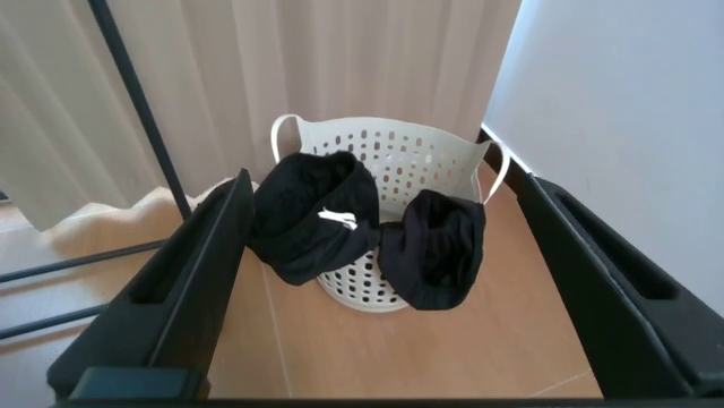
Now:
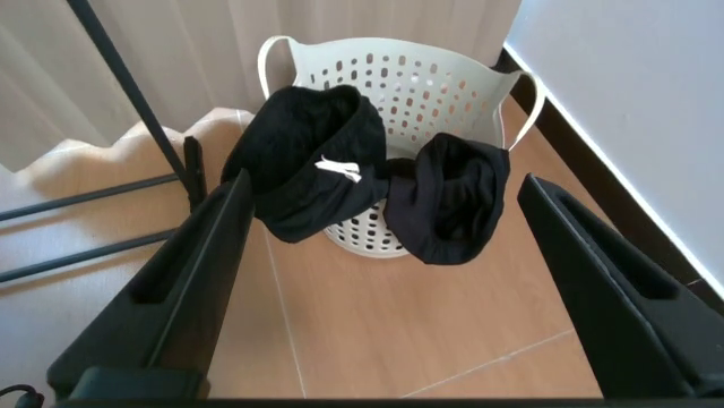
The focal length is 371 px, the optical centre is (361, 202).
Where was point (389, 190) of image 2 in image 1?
[382, 239]
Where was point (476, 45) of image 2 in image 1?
[458, 125]
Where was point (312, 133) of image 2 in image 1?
[315, 192]
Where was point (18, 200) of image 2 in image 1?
[38, 258]
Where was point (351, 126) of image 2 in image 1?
[348, 183]
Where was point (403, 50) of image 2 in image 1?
[392, 127]
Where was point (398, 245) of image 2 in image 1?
[392, 297]
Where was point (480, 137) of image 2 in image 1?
[459, 195]
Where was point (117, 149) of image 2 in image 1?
[135, 211]
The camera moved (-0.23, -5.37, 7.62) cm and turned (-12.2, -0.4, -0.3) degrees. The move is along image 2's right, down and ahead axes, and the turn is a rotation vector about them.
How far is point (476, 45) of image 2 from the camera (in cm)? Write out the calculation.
Same point in image 1: (458, 125)
Lens distortion: small
Corrected for the turn = (458, 125) rotated by (12.2, 0.4, 0.3) degrees = (468, 38)
Disparity in x = 468 - 476 = -8 px, too small to triangulate
Depth by eye ~ 109.5 cm
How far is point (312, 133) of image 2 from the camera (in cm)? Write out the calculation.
Same point in image 1: (315, 192)
Lens distortion: small
Corrected for the turn = (315, 192) rotated by (12.2, 0.4, 0.3) degrees = (317, 111)
Disparity in y = 111 - 133 = -22 px
Pixels from centre = 111 - 202 = -91 px
Depth = (focal length * move down - pixels from centre * move ahead) / disparity = (371 * (-5.37) - (-91) * 7.62) / (-22) = (-1992.27 - (-693.42)) / (-22) = -1298.85 / (-22) = 59.0 cm
